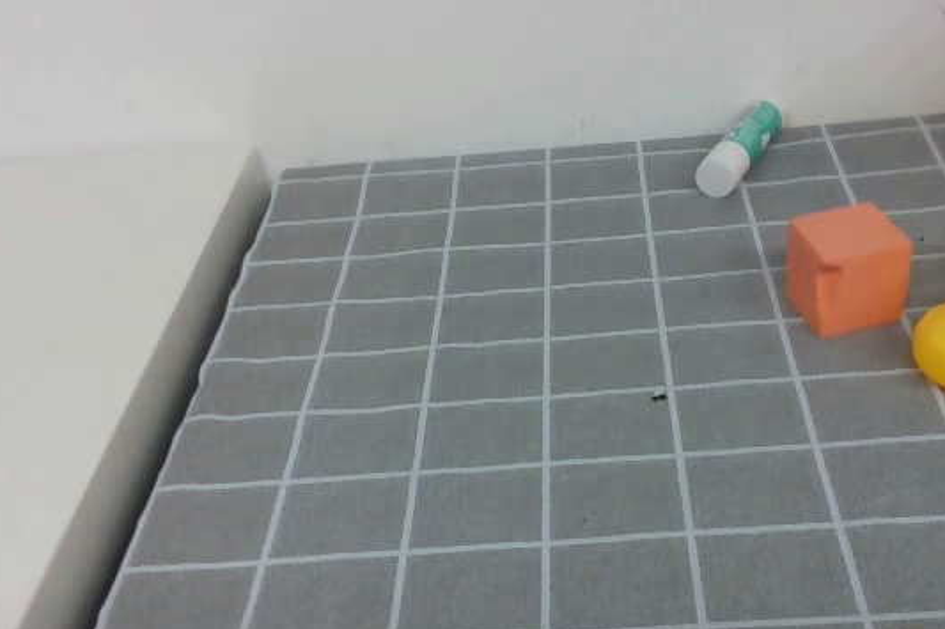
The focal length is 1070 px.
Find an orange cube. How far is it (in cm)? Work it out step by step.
Location: (848, 256)
Opposite edges: (788, 281), (910, 256)
Size in pixels = √((910 − 788)² + (281 − 256)²) = 125 px
Actual size ≈ 5.4 cm
Distance = focal length × actual size / size in pixels = 1070 × 5.4 / 125 = 46.2 cm
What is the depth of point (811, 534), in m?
0.37
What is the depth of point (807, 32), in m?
0.59
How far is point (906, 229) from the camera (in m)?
0.53
